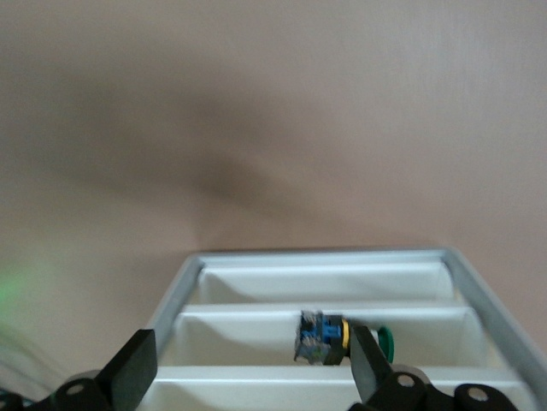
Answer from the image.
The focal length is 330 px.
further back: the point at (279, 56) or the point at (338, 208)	the point at (338, 208)
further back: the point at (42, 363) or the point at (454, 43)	the point at (42, 363)
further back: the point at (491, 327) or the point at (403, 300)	the point at (403, 300)
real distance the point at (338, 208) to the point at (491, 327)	160 millimeters
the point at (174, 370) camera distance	239 millimeters
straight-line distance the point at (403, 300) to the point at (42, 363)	526 millimeters
